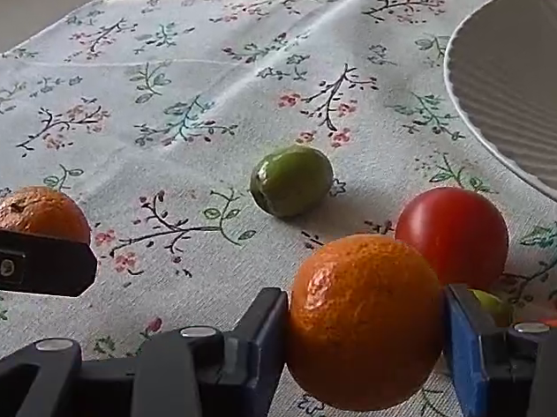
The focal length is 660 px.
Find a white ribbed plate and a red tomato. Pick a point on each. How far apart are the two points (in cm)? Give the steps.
White ribbed plate: pixel (546, 65), depth ≈ 28.9 cm
Red tomato: pixel (454, 228), depth ≈ 20.5 cm
Offset across the image ≈ 8.4 cm
Depth offset = 28.9 - 20.5 = 8.4 cm
Distance = sqrt(offset across the image^2 + depth offset^2) = sqrt(8.4^2 + 8.4^2) = 11.9 cm
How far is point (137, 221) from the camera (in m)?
0.264
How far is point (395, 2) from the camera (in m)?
0.397
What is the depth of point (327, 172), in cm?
25.9
